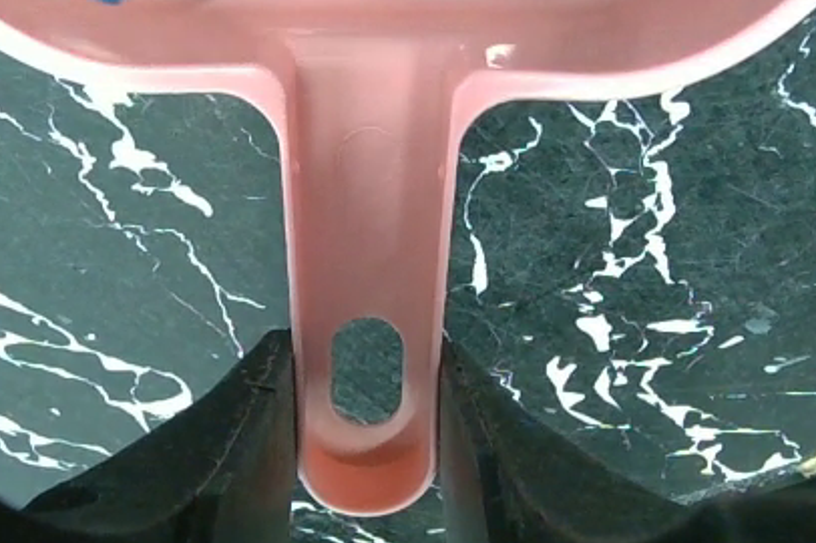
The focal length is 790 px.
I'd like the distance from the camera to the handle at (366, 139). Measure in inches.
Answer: Close to 4.6 inches.
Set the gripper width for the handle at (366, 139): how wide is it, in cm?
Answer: Looks like 2.5 centimetres.
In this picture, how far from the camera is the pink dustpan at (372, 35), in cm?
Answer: I'd estimate 11.4 centimetres.
